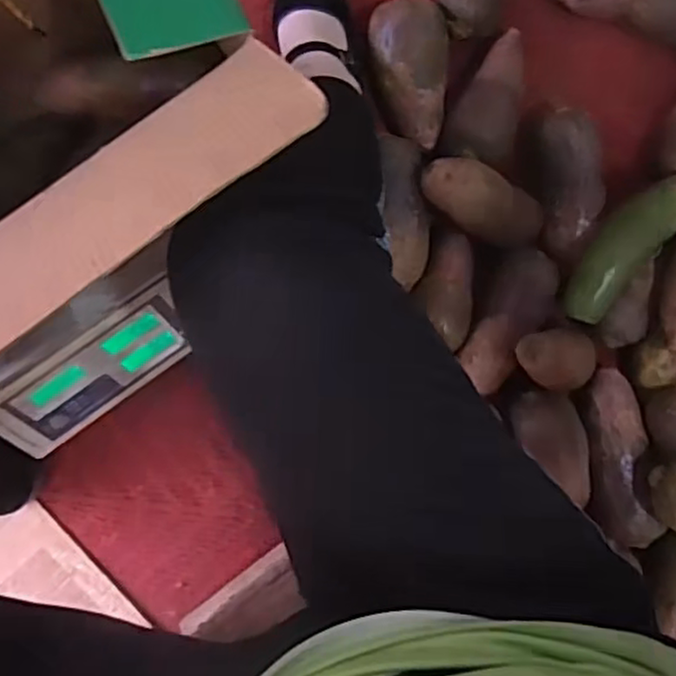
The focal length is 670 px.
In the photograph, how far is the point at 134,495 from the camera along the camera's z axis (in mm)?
733

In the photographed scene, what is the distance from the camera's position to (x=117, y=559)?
2.410 feet

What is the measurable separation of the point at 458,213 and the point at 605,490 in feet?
1.07

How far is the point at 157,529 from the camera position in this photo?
29.09 inches

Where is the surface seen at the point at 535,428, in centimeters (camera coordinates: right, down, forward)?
(20.4, 9.1, 70.0)

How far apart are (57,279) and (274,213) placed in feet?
0.41

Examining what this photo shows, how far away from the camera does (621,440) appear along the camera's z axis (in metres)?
0.70

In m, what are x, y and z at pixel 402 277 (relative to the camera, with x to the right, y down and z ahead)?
(0.065, -0.063, 0.671)

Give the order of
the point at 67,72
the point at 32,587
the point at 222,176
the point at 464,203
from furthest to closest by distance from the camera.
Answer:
the point at 32,587 → the point at 464,203 → the point at 67,72 → the point at 222,176

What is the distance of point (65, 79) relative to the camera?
520 mm

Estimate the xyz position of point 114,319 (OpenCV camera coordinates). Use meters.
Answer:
(-0.214, -0.019, 0.643)

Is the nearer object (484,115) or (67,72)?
(67,72)

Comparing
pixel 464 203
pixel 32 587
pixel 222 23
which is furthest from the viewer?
pixel 32 587

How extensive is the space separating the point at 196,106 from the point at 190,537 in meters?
0.53

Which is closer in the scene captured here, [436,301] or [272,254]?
[272,254]

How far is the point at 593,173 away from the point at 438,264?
18.7cm

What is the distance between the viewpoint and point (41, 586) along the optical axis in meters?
0.72

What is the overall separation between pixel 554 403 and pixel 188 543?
0.41 m

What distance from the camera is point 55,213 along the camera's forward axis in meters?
0.33

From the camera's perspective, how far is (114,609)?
728 millimetres

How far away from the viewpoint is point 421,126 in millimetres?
684

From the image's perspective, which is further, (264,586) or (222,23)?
(264,586)

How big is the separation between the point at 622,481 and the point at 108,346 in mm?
536
